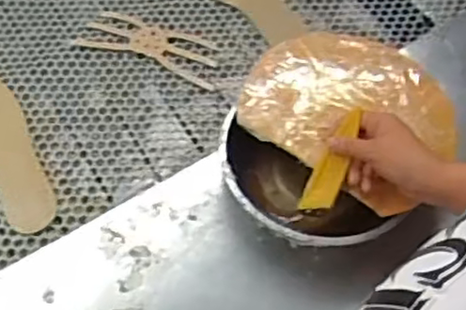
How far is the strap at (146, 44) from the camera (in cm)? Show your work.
Opposite edges: (73, 39), (218, 88)
Real size ≈ 21.7 cm
Apparent size = √((218 − 73)² + (88 − 39)²) = 153 px
Focal length ≈ 640 px
Depth = focal length × real size / apparent size = 640 × 21.7 / 153 = 90.8 cm
